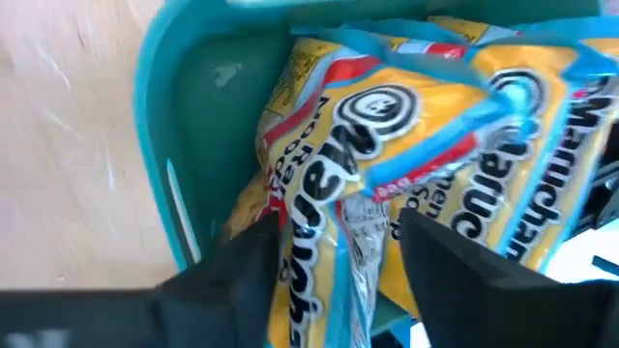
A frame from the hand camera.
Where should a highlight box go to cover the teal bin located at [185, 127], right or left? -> left
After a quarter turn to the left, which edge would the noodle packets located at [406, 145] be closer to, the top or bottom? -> top
